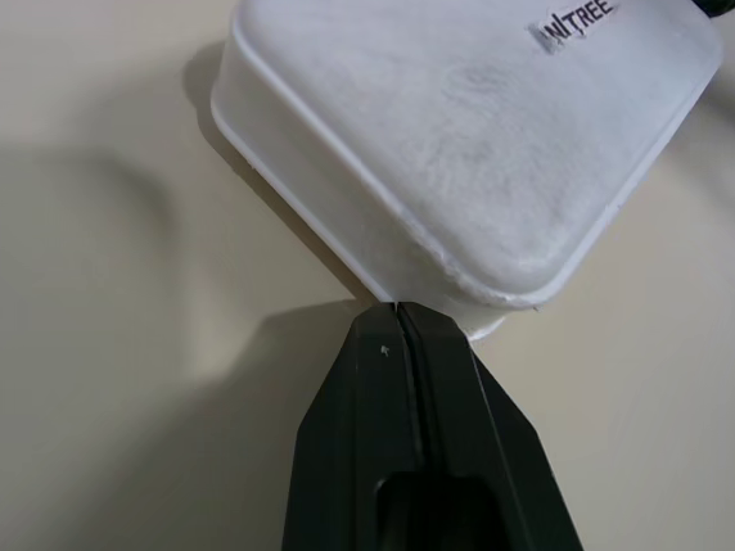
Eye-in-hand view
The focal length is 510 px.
Please tell me the depth of point (260, 136) as seen from the camera.
about 0.102 m

Point (343, 269) is how far from the camera?
about 0.116 m

How far away does point (354, 129) sit from the point where this was shot?
about 0.089 m

Tell me how far into the scene point (419, 86) sits, measured from the camera.
about 0.098 m

